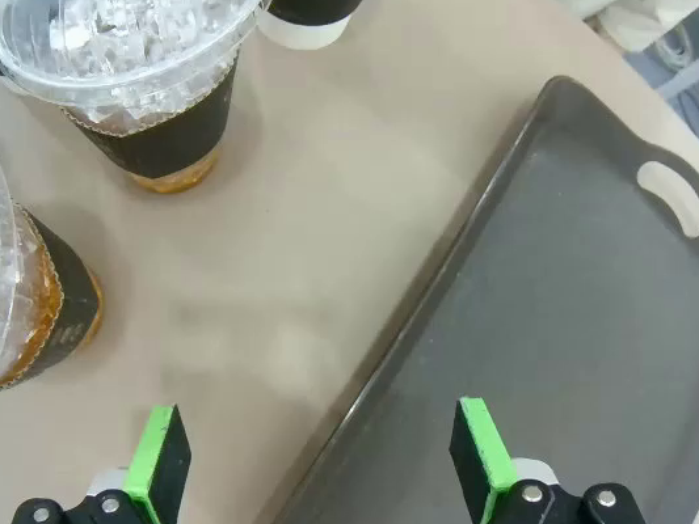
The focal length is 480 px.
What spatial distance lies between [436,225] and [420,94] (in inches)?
3.42

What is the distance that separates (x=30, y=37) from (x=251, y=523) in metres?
0.24

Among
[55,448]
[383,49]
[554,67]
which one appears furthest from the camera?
[554,67]

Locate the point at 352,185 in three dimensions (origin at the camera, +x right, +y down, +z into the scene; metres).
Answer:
(0.001, -0.044, 0.268)

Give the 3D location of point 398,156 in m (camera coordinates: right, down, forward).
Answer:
(0.029, -0.063, 0.278)

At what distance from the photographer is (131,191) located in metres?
0.24

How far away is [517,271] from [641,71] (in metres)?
1.92

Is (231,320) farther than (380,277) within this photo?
No

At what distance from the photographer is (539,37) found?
1.065ft

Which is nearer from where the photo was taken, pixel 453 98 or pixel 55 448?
pixel 55 448

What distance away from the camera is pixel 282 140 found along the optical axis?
0.866ft

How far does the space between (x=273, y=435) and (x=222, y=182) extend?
13.8cm

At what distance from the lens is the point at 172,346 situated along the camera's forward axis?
23.2cm

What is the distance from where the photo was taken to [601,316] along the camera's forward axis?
29.0 centimetres

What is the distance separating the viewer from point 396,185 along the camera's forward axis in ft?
0.90

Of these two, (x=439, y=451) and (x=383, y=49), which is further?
(x=383, y=49)

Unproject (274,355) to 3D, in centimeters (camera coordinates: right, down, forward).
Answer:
(-3.9, 4.9, 24.3)

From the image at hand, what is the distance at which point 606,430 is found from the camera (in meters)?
0.28

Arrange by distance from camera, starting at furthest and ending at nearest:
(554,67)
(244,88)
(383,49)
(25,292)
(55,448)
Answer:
(554,67), (383,49), (244,88), (55,448), (25,292)

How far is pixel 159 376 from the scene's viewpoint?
0.748 ft

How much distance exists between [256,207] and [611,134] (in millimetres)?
252

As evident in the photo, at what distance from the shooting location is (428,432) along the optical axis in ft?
0.82

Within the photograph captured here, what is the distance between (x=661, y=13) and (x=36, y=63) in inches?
24.16
